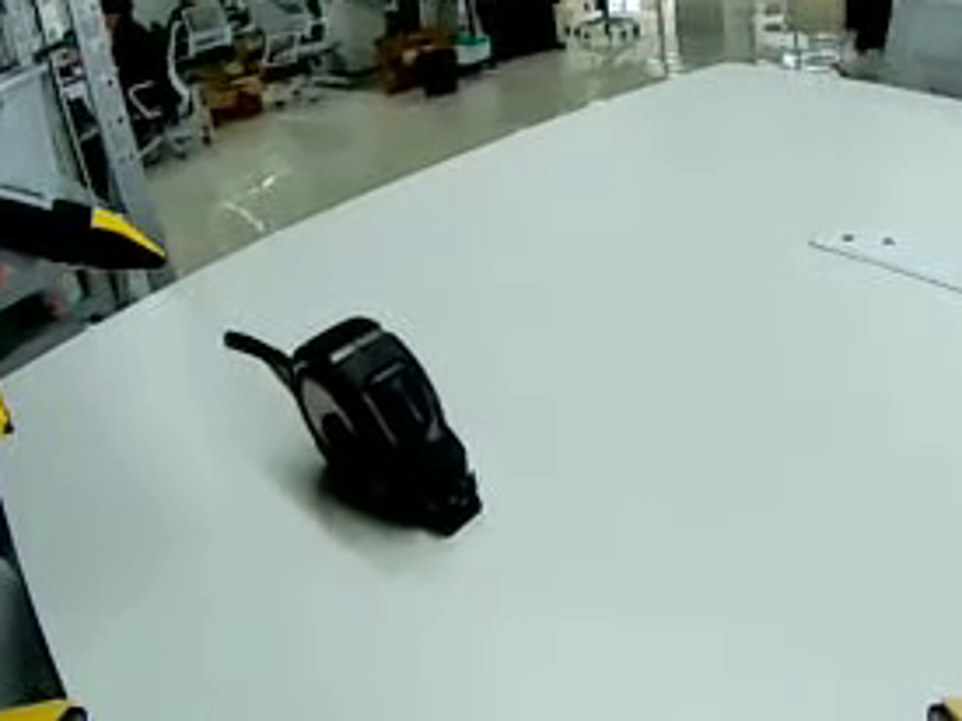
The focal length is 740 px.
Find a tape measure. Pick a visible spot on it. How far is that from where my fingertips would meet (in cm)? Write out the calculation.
Where the fingertips would meet: at (535, 706), depth ~ 12.5 cm
Tape measure: at (379, 435), depth ~ 33.0 cm
Forward = object depth - fingertip depth = 33.0 - 12.5 = 20.5 cm
Right of the fingertips ~ -6.4 cm
Down from the fingertips ~ -3.1 cm
Total distance = sqrt(forward**2 + right**2 + down**2) = sqrt(20.5**2 + (-6.4)**2 + (-3.1)**2) = 21.7 cm
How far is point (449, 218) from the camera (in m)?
0.683
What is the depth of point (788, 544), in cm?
31.0
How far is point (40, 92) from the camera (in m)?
0.983
